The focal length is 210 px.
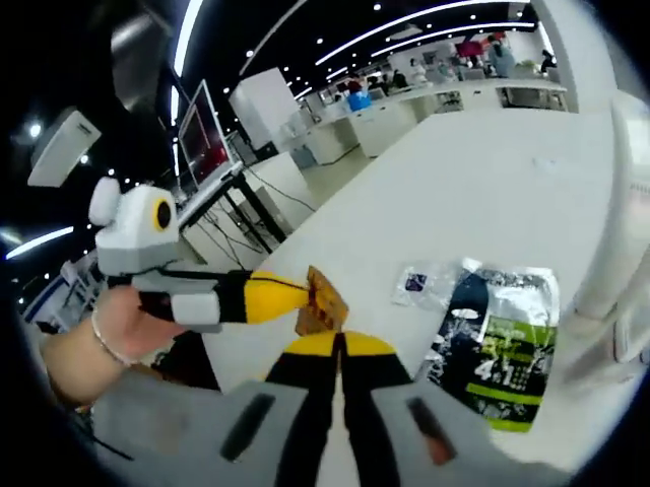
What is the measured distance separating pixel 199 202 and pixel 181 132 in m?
0.408

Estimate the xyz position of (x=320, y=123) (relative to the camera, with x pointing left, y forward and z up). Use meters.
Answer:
(0.265, 3.186, 1.919)

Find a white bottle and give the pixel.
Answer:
(626,223)

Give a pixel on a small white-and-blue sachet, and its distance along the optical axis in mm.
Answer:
[414, 284], 223 mm

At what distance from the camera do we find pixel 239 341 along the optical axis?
26.8cm

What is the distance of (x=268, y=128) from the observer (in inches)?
145.37

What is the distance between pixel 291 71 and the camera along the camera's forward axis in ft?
13.527

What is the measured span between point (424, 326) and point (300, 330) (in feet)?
0.380

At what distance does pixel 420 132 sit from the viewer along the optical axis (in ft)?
2.102

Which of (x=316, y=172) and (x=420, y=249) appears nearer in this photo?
(x=420, y=249)

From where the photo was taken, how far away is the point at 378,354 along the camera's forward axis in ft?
0.268

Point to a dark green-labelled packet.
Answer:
(498, 340)

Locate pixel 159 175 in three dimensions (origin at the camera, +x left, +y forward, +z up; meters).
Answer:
(4.079, 3.497, 1.459)

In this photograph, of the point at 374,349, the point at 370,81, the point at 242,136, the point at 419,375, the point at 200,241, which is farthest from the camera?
the point at 242,136

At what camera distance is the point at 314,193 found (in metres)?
2.776

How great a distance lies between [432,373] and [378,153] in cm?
296.2

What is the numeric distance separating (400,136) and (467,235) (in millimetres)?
2543

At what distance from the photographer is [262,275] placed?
0.526 ft

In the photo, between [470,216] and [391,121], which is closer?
[470,216]

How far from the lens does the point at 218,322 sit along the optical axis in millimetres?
114
